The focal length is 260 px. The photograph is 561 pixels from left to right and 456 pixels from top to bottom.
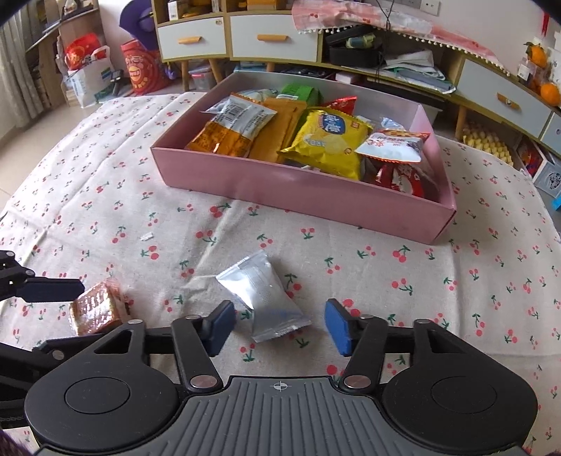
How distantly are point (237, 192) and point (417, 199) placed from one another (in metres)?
0.140

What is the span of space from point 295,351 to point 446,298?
0.396 feet

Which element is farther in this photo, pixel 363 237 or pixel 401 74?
pixel 401 74

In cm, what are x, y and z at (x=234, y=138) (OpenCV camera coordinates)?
(-4.0, -8.7, 20.6)

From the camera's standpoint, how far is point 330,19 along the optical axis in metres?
0.668

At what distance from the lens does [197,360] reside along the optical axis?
0.065 metres

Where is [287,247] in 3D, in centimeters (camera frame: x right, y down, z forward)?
(0.5, 0.4, 19.5)

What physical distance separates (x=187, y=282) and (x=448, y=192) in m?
0.211

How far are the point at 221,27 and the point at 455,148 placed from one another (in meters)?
1.031

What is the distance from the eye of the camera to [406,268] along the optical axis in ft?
0.606

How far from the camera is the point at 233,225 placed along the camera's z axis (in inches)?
8.00

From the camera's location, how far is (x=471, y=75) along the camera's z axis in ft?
2.051

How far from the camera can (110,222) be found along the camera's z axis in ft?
0.669

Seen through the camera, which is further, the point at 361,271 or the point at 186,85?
the point at 186,85

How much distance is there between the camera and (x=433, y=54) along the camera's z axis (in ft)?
2.362

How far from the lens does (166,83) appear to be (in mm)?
1170

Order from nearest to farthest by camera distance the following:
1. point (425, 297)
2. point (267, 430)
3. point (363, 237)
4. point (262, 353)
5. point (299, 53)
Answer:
point (267, 430) < point (262, 353) < point (425, 297) < point (363, 237) < point (299, 53)

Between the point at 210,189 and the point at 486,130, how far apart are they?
4.406ft

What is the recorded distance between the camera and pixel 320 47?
30.69 inches

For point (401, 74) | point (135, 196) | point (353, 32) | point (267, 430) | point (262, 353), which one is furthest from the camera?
point (401, 74)

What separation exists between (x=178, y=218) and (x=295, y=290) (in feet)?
0.368

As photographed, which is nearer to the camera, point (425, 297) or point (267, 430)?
point (267, 430)

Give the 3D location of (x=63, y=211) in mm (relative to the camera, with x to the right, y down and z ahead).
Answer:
(-244, -34, 217)
